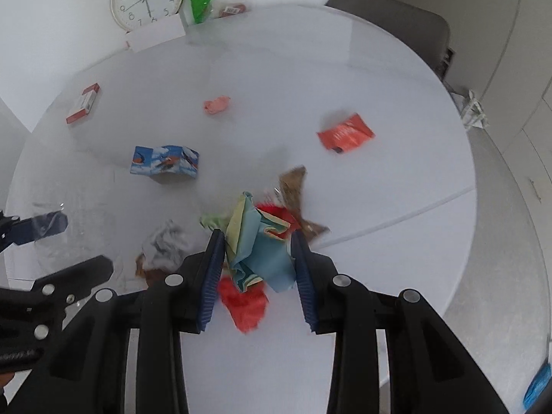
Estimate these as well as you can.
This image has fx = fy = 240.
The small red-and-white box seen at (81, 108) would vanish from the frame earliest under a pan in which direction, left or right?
right
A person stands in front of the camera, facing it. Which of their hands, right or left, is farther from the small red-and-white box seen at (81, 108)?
left
